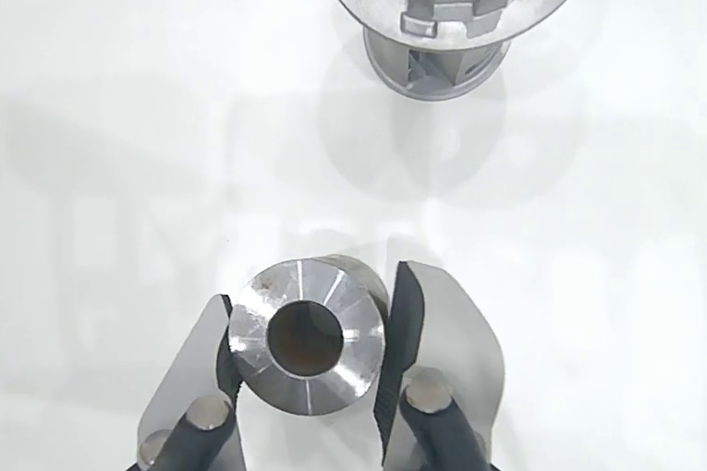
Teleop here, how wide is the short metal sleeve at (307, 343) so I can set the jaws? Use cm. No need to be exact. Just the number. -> 4
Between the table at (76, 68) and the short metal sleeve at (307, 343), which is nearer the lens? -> short metal sleeve
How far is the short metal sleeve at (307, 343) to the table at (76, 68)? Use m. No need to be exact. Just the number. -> 0.14
